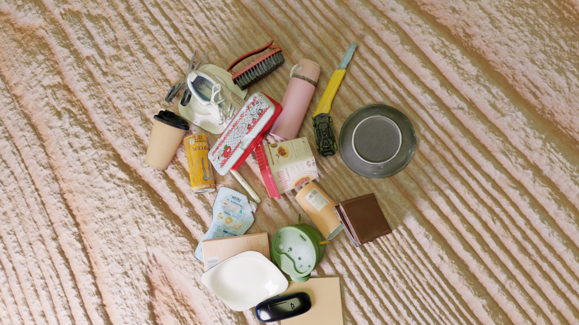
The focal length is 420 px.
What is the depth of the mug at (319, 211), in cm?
94.8
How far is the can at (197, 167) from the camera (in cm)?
104.6
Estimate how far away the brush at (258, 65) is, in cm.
103.4
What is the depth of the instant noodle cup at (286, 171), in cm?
95.7
